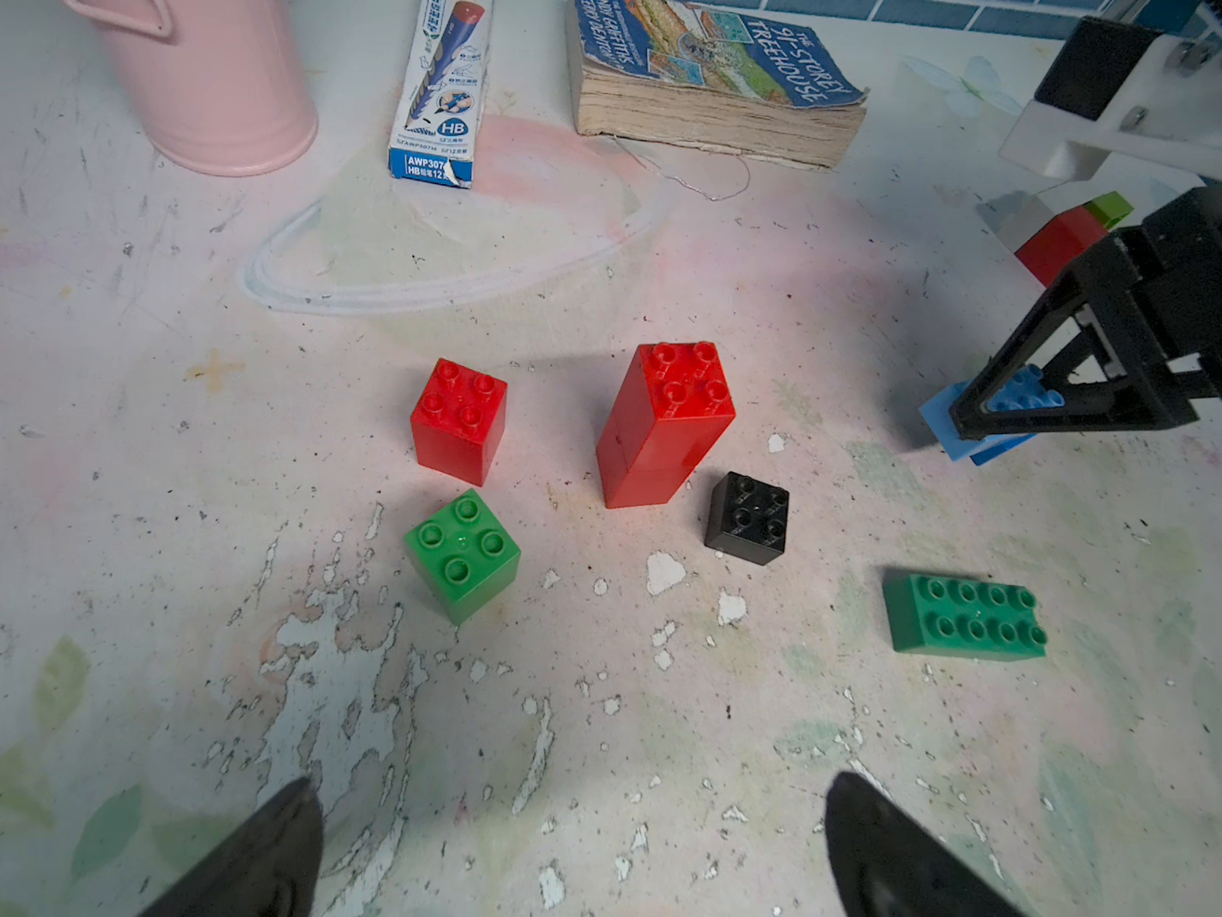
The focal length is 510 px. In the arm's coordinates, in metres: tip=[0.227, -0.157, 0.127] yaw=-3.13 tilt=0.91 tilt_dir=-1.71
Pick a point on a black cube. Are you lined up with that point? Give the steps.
Black cube: at (750, 504)
Where the gripper would land if lowered straight down: (512, 761)
Offset right in the image ≈ 0.104 m
Offset up in the image ≈ 0.101 m
Image right, in the arm's axes = (cos(yaw), sin(yaw)) = (cos(-3.13), sin(-3.13)) = (-1.000, -0.012)
Image up, in the arm's axes = (-sin(yaw), cos(yaw)) = (0.012, -1.000)
Move = offset right * image right + offset up * image up = 0.104 * (-1.000, -0.012) + 0.101 * (0.012, -1.000) = (-0.103, -0.102) m
Target = tip + move = (0.227, -0.157) + (-0.103, -0.102) = (0.124, -0.259) m
Distance to move = sqrt((-0.103)^2 + (-0.102)^2) = 0.145 m
Lined up (within 0.02 m)? 0.145 >= 0.02, so no
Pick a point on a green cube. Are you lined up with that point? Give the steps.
Green cube: at (464, 552)
Where the gripper would land if lowered straight down: (512, 761)
Offset right in the image ≈ -0.025 m
Offset up in the image ≈ 0.066 m
Image right, in the arm's axes = (cos(yaw), sin(yaw)) = (cos(-3.13), sin(-3.13)) = (-1.000, -0.012)
Image up, in the arm's axes = (-sin(yaw), cos(yaw)) = (0.012, -1.000)
Move = offset right * image right + offset up * image up = -0.025 * (-1.000, -0.012) + 0.066 * (0.012, -1.000) = (0.026, -0.066) m
Target = tip + move = (0.227, -0.157) + (0.026, -0.066) = (0.253, -0.223) m
Distance to move = sqrt(0.026^2 + (-0.066)^2) = 0.071 m
Lined up (within 0.02 m)? 0.071 >= 0.02, so no
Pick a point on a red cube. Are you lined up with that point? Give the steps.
Red cube: at (460, 415)
Where the gripper would land if lowered straight down: (512, 761)
Offset right in the image ≈ -0.032 m
Offset up in the image ≈ 0.118 m
Image right, in the arm's axes = (cos(yaw), sin(yaw)) = (cos(-3.13), sin(-3.13)) = (-1.000, -0.012)
Image up, in the arm's axes = (-sin(yaw), cos(yaw)) = (0.012, -1.000)
Move = offset right * image right + offset up * image up = -0.032 * (-1.000, -0.012) + 0.118 * (0.012, -1.000) = (0.033, -0.118) m
Target = tip + move = (0.227, -0.157) + (0.033, -0.118) = (0.260, -0.275) m
Distance to move = sqrt(0.033^2 + (-0.118)^2) = 0.123 m
Lined up (within 0.02 m)? 0.123 >= 0.02, so no
